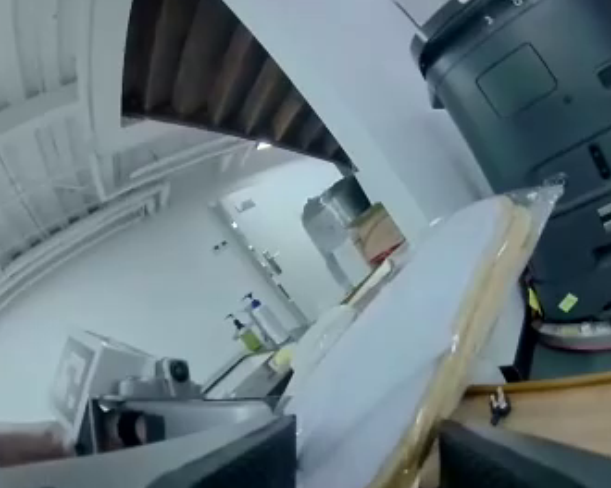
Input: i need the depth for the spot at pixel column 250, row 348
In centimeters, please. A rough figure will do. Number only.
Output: 117
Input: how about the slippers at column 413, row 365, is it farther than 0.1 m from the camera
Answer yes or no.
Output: No
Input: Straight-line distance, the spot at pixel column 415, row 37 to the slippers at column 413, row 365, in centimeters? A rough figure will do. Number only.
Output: 77
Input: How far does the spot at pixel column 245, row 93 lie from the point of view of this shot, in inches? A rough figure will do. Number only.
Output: 87
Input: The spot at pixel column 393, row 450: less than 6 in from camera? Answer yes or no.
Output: Yes
